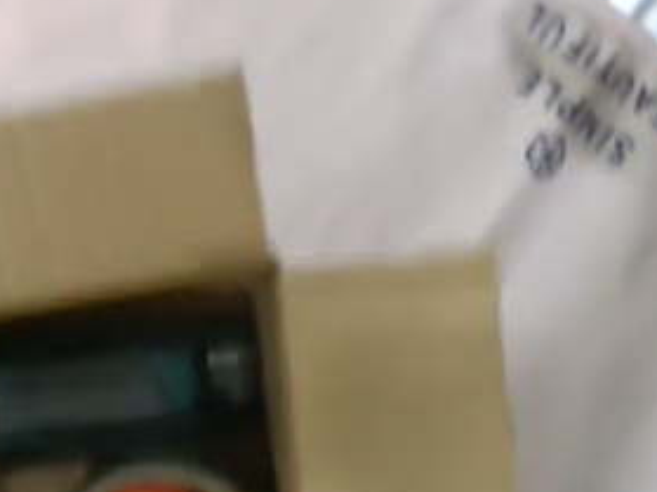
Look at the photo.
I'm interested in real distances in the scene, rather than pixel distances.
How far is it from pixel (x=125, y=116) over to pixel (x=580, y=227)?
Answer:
23.7 cm
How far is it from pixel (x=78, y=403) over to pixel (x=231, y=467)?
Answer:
7.4 cm
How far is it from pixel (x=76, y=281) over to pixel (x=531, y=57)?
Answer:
23.6 cm
